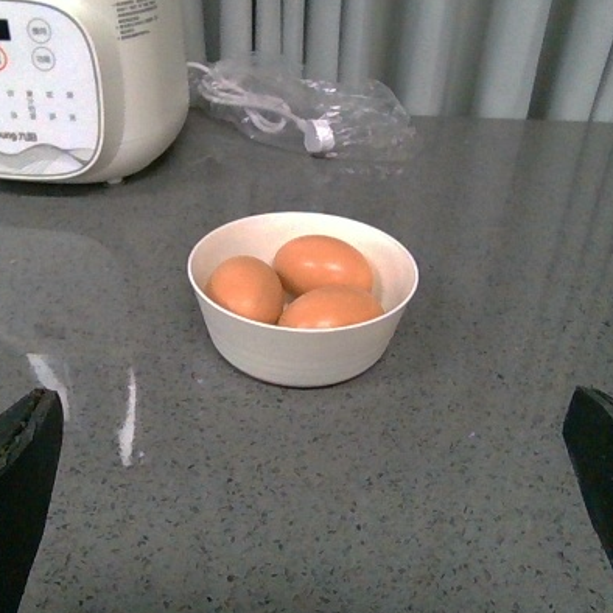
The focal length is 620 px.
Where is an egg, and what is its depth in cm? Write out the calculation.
Position in the image: (245, 287)
Opposite edges: (215, 270), (282, 303)
Size in pixels = √((282 - 215)² + (303 - 270)²) = 75 px
True size ≈ 4.0 cm
Depth = focal length · true size / size in pixels = 620 · 4.0 / 75 = 33.1 cm
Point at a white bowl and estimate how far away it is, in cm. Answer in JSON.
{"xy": [287, 357], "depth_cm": 29.0}
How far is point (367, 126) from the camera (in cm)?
58.7
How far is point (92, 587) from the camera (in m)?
0.221
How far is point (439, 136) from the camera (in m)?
0.654
